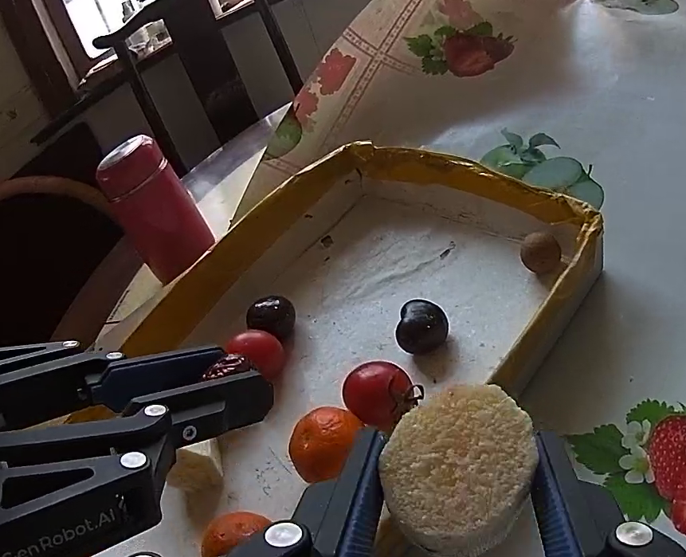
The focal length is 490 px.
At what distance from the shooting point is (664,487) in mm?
148

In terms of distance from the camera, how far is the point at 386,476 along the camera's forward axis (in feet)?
0.332

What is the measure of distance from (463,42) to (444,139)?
121mm

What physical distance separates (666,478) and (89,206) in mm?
1356

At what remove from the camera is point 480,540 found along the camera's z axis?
0.089 meters

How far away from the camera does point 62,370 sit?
0.537 ft

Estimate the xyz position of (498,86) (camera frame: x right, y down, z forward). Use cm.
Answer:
(11.6, -15.5, 35.4)

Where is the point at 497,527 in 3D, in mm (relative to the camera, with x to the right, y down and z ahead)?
(30, 52, 88)

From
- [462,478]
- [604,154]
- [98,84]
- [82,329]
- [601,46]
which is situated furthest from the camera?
[98,84]

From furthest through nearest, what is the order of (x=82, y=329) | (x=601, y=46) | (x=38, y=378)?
(x=82, y=329) > (x=601, y=46) > (x=38, y=378)

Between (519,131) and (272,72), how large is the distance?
1045 millimetres

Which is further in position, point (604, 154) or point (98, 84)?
point (98, 84)

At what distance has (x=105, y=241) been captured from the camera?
49.40 inches

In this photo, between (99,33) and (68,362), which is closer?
(68,362)

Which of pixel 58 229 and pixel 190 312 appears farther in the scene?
pixel 58 229

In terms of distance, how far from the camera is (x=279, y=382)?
0.264 metres

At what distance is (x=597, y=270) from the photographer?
0.222 meters

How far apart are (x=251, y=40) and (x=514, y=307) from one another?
1.157m

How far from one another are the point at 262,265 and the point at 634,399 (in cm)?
23.2

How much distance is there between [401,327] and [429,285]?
0.048 metres

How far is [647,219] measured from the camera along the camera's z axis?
232 mm

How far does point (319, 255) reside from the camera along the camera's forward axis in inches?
12.82

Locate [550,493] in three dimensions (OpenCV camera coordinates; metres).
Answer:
(0.038, 0.041, 0.080)
